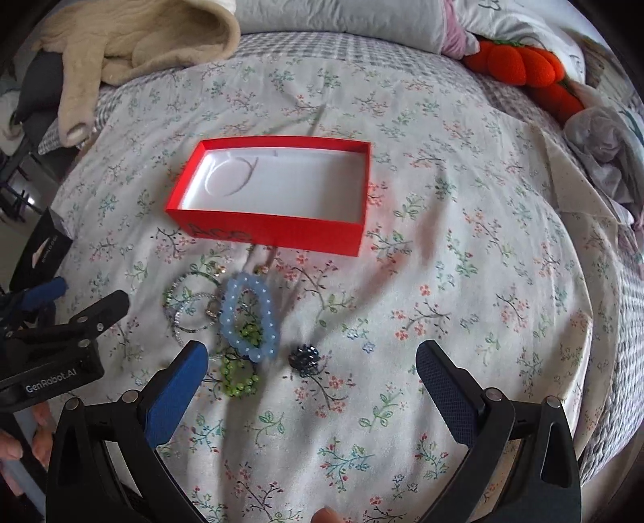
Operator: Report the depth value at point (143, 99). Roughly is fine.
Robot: 0.37 m
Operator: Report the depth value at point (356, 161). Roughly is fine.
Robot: 0.21 m
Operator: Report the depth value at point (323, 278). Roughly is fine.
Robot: 0.22 m
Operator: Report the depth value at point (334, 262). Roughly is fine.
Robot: 0.23 m
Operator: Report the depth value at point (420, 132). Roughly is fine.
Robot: 0.32 m
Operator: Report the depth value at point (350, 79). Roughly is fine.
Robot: 0.32 m
